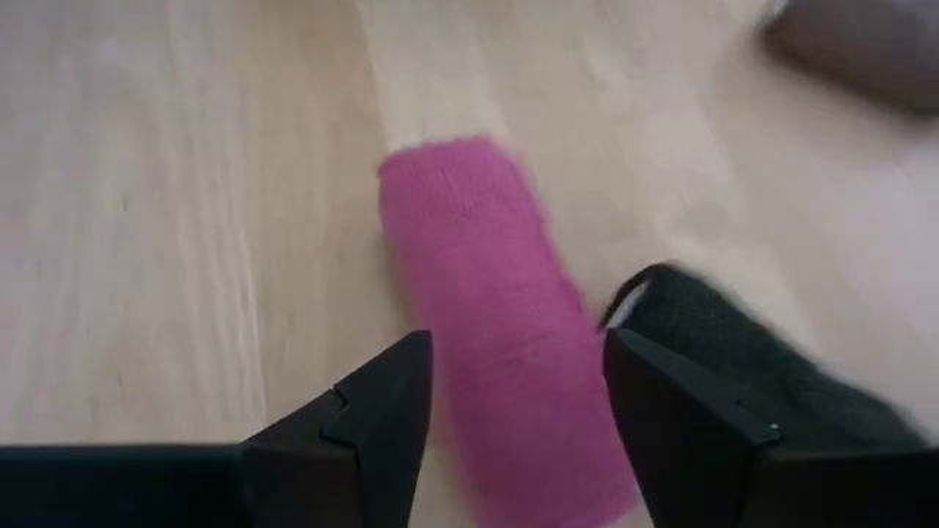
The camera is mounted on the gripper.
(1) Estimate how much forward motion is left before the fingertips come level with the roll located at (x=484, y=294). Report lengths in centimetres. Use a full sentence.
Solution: The fingertips would draw even with the roll located at (x=484, y=294) after a forward move of 1.6cm.
